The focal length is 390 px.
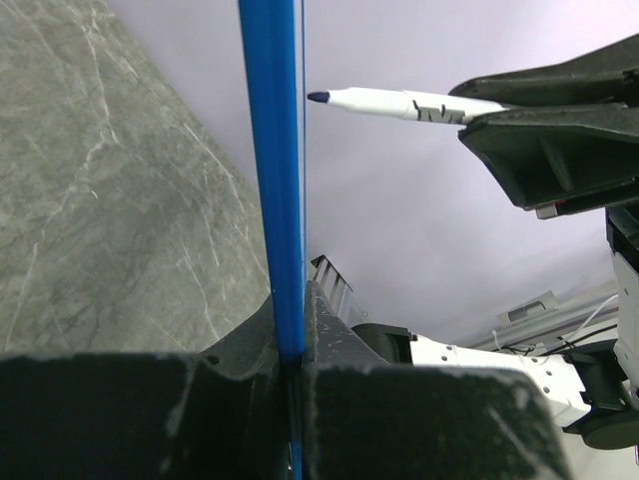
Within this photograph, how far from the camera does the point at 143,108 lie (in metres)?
0.499

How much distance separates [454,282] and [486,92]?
58.9cm

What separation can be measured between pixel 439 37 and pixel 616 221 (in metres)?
0.338

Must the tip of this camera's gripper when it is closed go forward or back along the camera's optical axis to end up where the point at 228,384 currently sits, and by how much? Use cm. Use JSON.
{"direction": "back", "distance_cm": 10.6}

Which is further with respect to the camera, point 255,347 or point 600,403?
point 600,403

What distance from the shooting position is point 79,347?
298 mm

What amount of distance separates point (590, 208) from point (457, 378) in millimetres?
205

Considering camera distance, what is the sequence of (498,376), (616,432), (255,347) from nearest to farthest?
1. (498,376)
2. (255,347)
3. (616,432)

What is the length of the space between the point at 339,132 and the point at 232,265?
0.263 meters

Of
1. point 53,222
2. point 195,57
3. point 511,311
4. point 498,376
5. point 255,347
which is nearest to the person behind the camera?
point 498,376

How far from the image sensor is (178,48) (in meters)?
0.583

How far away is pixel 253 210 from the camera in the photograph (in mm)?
601

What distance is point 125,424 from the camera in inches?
1.23

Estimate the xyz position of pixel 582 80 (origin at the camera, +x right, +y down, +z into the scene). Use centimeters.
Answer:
(10.5, -6.4, 15.3)

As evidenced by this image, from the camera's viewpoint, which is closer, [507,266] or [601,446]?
[601,446]

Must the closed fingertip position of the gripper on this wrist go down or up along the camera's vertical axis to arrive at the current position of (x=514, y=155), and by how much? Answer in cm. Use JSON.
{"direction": "up", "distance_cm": 5.6}

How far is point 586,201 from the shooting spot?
19.4 cm

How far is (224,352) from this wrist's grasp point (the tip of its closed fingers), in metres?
0.070

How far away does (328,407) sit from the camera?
32mm

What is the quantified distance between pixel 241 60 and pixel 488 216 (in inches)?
17.78

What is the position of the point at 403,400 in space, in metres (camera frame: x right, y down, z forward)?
(0.007, 0.013, 0.033)

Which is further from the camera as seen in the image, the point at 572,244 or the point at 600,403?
the point at 572,244

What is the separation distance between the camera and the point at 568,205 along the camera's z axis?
0.650 ft

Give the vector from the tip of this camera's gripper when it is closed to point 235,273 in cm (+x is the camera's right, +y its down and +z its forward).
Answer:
(-9.9, 2.1, 34.4)

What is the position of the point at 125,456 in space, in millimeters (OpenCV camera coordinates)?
(-15, 17, 30)

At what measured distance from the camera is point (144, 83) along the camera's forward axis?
527 mm

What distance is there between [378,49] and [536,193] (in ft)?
1.375
